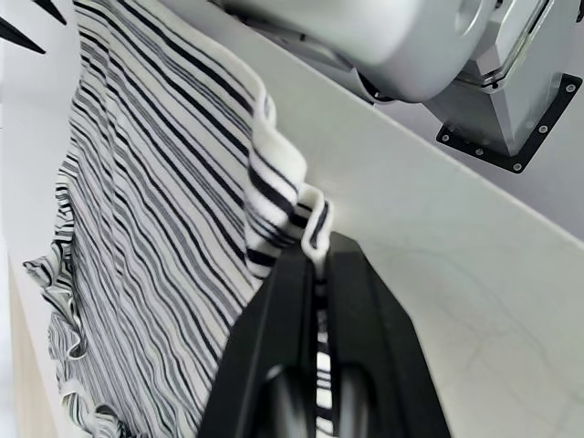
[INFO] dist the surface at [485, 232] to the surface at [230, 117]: 92 millimetres
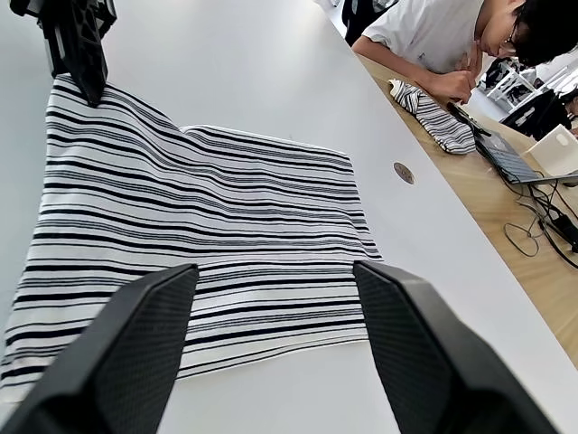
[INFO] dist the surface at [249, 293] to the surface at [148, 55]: 293 millimetres
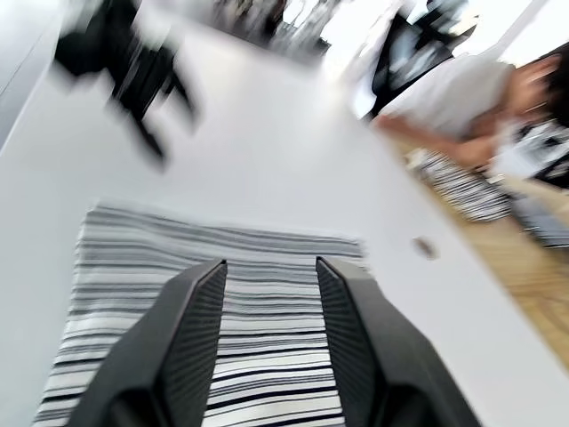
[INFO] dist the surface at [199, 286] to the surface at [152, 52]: 267 millimetres
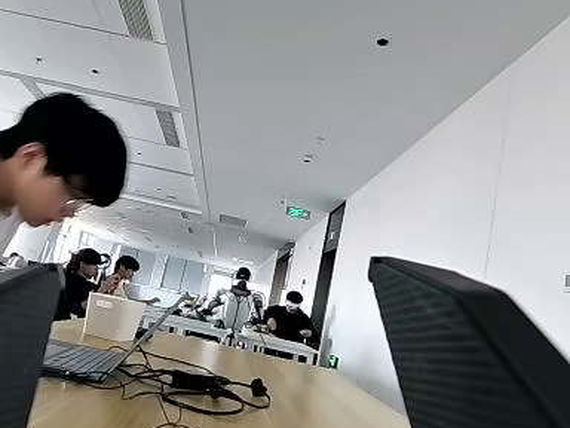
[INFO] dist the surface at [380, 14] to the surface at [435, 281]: 1993 millimetres
